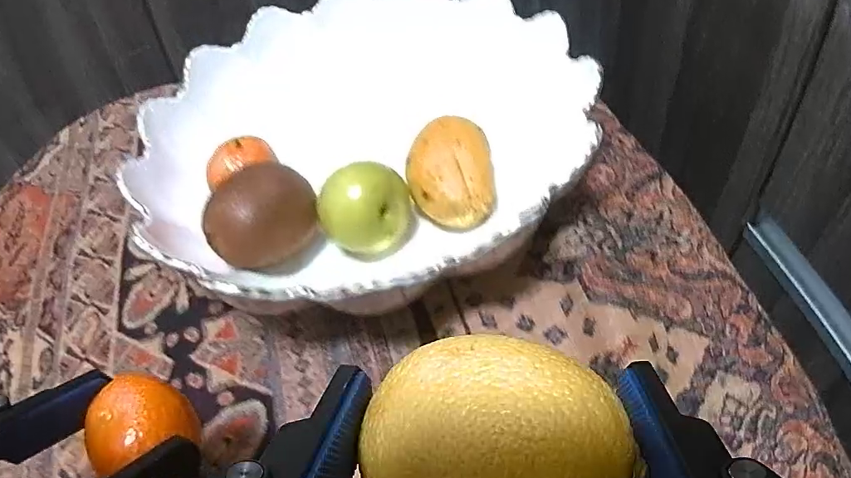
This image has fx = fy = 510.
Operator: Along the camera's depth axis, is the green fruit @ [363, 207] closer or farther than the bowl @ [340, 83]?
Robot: closer
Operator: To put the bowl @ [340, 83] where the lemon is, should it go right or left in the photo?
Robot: right
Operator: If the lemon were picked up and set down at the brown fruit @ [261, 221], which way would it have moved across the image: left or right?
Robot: left
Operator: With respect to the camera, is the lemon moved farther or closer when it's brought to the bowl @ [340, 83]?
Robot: farther
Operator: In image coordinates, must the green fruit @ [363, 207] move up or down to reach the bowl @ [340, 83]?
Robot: up
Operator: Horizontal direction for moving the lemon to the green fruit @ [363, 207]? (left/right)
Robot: left
